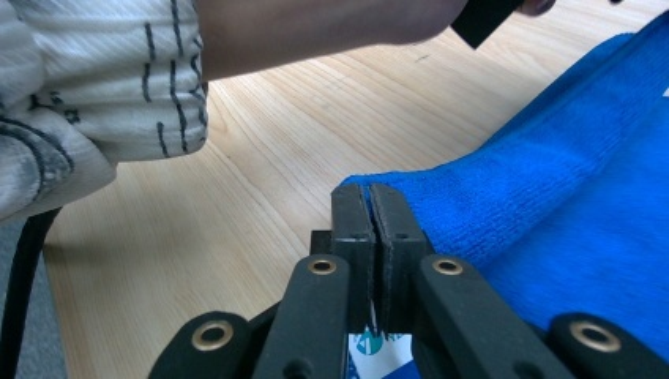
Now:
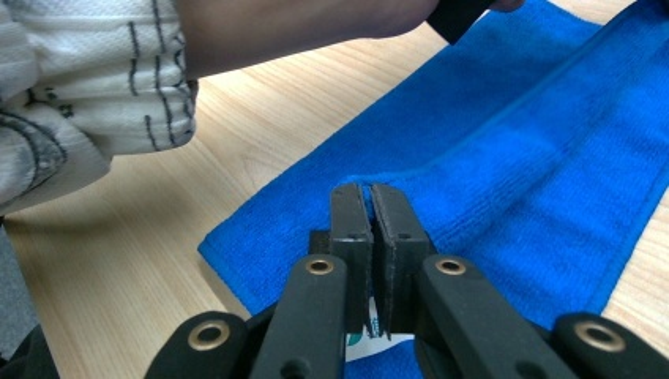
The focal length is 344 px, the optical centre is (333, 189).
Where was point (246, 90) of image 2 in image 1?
[344, 162]
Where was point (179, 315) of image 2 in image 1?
out of view
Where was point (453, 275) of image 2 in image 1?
on the gripper
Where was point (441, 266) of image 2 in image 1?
on the gripper
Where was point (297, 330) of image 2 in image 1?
on the gripper
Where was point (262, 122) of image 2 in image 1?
hidden
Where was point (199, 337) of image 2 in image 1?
on the gripper
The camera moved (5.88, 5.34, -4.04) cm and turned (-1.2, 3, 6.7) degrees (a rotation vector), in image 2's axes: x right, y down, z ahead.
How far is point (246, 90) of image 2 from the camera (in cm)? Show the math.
Match in image 1: (344, 162)
Lens distortion: small
Without the rotation = (344, 162) rotated by (1.2, -3, -6.7) degrees = (322, 155)
Shift in x = 322 - 246 = 76 px
Pixels from centre = 322 - 333 = -11 px
Depth = (focal length * move right - pixels from centre * move ahead) / shift = (344 * 5.88 - (-11) * (-4.04)) / 76 = (2022.72 - 44.44) / 76 = 1978.28 / 76 = 26.0 cm
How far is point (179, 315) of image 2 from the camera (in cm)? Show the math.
Match in image 1: out of view, so can't triangulate
Depth by eye: about 15.7 cm
